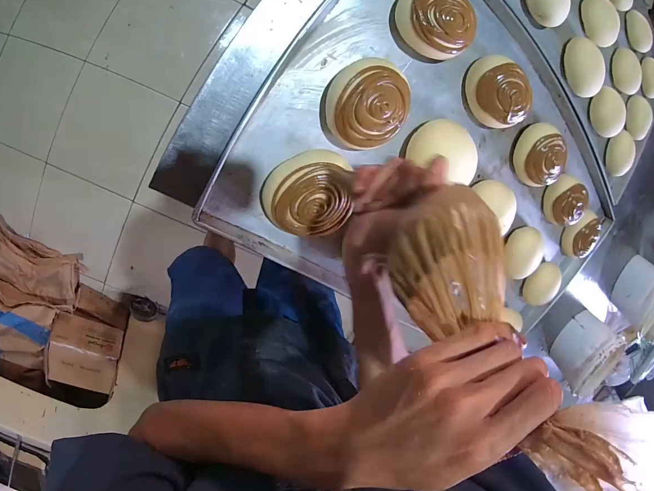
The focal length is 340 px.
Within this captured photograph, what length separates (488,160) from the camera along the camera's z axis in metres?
0.446

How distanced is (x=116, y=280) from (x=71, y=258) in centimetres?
23.3

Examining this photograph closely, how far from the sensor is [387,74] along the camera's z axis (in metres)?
0.309

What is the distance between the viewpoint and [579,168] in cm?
49.4

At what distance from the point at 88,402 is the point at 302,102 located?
36.97 inches

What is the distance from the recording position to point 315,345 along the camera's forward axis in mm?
521

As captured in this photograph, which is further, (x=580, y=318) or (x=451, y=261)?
(x=580, y=318)

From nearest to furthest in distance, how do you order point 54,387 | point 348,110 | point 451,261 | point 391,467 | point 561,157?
point 391,467
point 451,261
point 348,110
point 561,157
point 54,387

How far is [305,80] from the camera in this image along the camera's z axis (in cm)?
33.6

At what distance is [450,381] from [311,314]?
47.2cm

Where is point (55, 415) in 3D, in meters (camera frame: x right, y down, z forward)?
(-0.677, 0.406, 0.573)

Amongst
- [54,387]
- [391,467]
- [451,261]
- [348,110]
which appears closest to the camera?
[391,467]

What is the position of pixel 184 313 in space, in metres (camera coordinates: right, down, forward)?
(-0.231, 0.107, 0.515)

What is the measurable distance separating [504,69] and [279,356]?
47.9 cm

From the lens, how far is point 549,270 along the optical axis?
21.47 inches

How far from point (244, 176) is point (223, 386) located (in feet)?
0.849

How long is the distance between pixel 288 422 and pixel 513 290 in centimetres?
57.7

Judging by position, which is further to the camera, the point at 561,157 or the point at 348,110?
the point at 561,157

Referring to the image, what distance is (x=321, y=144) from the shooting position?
0.375 meters

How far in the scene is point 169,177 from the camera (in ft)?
1.135

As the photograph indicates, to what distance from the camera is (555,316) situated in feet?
2.449

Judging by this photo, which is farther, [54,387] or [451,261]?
[54,387]

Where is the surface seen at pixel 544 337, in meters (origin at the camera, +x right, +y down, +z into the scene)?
(0.583, 0.227, 0.756)
